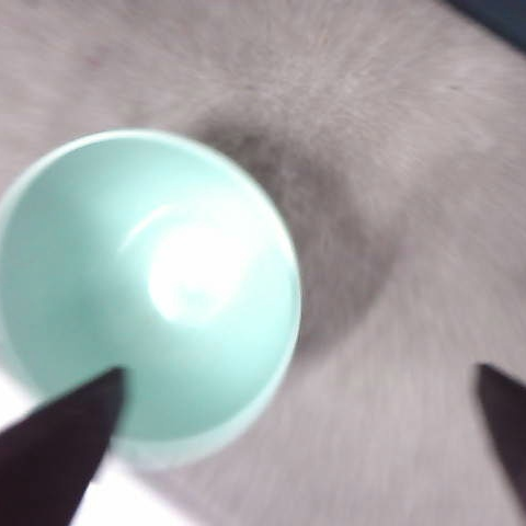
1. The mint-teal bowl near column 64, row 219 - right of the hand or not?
Nope.
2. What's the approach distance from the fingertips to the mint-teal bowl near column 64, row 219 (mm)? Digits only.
84
